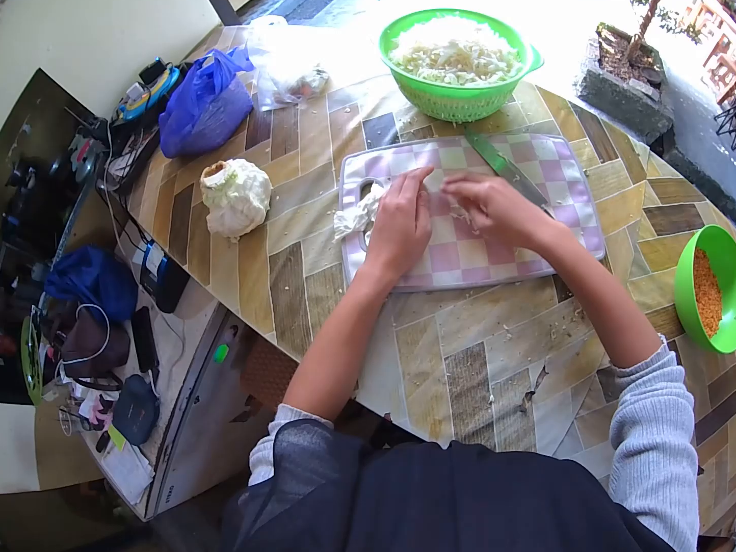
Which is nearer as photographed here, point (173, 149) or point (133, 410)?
point (173, 149)

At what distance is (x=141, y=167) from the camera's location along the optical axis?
22.30 inches

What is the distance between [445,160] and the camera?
41.0cm

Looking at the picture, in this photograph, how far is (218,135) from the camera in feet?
1.601

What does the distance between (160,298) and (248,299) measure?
377mm

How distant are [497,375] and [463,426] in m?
0.075

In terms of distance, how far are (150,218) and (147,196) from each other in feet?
0.209

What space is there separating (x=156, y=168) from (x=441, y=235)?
2.005 ft

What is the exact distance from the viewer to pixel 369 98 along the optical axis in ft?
1.592

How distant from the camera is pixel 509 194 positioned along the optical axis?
307 millimetres

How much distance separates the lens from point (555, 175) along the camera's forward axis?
37.3 centimetres

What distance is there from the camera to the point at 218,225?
41.1 cm

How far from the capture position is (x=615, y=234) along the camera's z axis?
353 millimetres

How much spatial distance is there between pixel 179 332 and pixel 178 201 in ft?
1.082

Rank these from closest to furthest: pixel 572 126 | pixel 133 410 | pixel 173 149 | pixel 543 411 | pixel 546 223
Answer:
1. pixel 546 223
2. pixel 543 411
3. pixel 572 126
4. pixel 173 149
5. pixel 133 410

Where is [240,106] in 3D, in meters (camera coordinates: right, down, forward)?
(-0.243, -0.314, 0.491)

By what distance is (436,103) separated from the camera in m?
0.370

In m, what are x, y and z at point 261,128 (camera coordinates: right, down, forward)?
(-0.197, -0.267, 0.506)

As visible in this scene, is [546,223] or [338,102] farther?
[338,102]

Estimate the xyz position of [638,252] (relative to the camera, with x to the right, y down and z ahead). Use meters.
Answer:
(0.406, -0.036, 0.341)

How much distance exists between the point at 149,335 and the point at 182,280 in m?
0.190

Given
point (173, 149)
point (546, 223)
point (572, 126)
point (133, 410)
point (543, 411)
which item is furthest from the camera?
point (133, 410)

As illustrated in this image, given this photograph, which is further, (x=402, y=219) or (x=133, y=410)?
(x=133, y=410)
